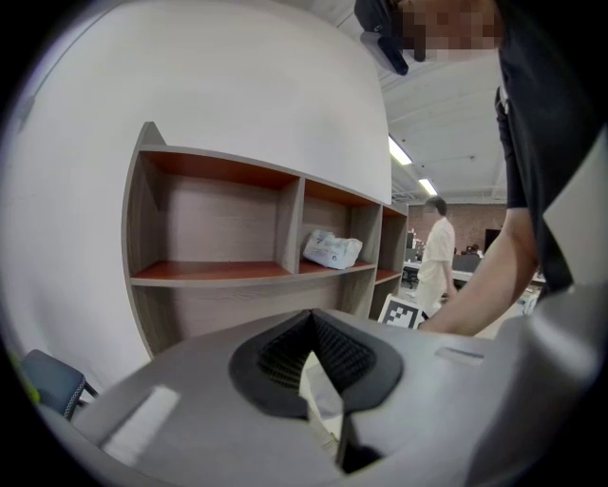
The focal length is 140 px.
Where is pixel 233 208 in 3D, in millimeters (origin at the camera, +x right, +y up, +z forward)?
(-182, 85, 325)

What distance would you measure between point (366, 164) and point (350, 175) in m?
0.143

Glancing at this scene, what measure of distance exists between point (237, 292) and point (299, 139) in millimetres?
489

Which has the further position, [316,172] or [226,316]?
[316,172]

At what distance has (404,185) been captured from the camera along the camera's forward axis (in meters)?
3.608

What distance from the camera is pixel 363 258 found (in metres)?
0.501

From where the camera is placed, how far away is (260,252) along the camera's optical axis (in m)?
0.373

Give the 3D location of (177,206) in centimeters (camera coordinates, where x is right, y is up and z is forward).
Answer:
(-29.5, 8.3, 25.4)

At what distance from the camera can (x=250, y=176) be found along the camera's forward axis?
10.97 inches

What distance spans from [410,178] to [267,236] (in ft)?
13.921

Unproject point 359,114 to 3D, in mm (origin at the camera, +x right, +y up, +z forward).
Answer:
(255, 624, 532)

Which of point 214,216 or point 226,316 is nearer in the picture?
point 214,216

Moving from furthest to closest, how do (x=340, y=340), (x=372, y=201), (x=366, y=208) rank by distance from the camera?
(x=366, y=208), (x=372, y=201), (x=340, y=340)

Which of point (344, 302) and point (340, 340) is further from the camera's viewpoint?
point (344, 302)

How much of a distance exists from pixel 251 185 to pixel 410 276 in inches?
165.09

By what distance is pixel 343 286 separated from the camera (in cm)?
57.1

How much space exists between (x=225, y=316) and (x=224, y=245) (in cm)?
19.5

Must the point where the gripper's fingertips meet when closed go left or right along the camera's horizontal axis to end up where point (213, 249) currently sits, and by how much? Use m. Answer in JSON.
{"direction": "left", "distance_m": 0.234}

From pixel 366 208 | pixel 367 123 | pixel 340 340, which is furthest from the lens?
pixel 367 123

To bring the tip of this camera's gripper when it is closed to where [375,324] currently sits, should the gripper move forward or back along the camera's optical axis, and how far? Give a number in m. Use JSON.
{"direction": "back", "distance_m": 0.034}

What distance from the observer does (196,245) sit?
0.287 metres

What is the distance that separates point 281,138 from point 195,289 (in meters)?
0.472

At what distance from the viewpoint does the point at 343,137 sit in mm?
486

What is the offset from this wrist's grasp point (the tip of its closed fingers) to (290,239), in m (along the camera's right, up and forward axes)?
(-0.044, 0.062, 0.197)

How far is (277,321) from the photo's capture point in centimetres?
8.9

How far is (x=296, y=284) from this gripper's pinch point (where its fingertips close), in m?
0.351

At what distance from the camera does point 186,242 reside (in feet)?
0.900
